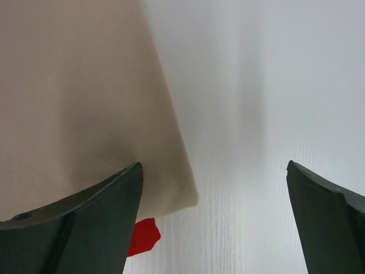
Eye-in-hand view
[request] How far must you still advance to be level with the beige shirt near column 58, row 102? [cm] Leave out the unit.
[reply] 4.9
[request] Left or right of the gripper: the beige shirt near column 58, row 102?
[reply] left
